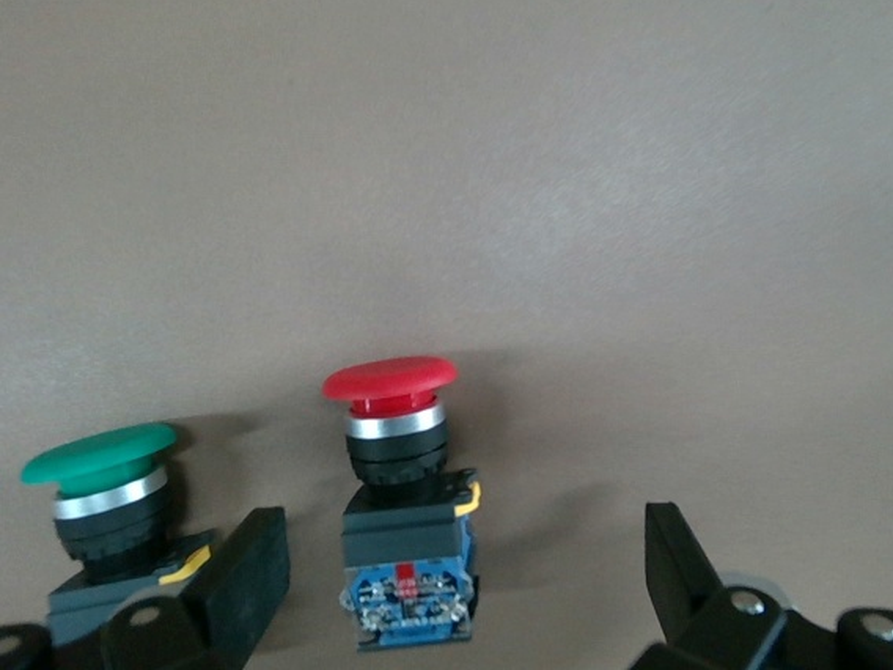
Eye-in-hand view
- Does the extended centerline of the gripper come within 2 centimetres of the red button at 389,387? Yes or no?
= No
- What planar nudge makes the fingers point straight at the green-capped button at 96,464 (cm)?
= left by 10.4; up by 1.1
